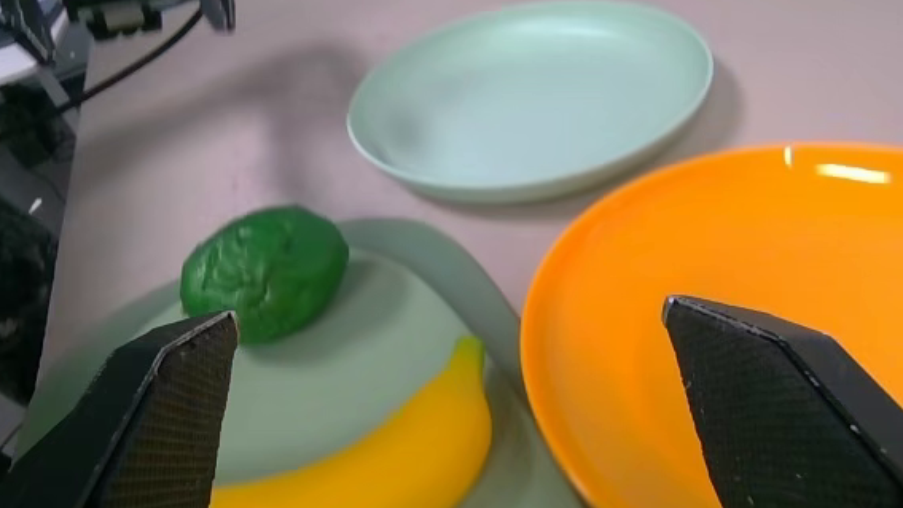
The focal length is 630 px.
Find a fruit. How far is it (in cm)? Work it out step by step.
Location: (274, 266)
Edge pixels: (208, 240), (327, 305)
Size in the image = √((327 − 208)² + (305 − 240)²) = 136 px
True size ≈ 5.5 cm
Distance from the camera = focal length × true size ÷ size in the image = 630 × 5.5 ÷ 136 = 25.5 cm
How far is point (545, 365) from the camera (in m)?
0.21
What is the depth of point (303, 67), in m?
0.47
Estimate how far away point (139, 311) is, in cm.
30.8
